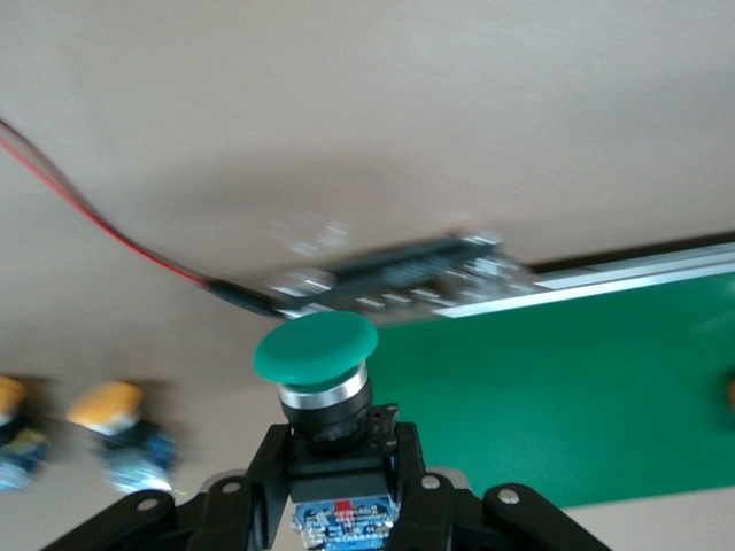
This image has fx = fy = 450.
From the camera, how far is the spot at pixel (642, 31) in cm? I'd say 24.6 cm.
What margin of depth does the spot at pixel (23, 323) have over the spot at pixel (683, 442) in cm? The gap is 4.4 cm.
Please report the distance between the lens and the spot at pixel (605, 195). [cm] The spot at pixel (605, 195) sits about 27.9 cm away.
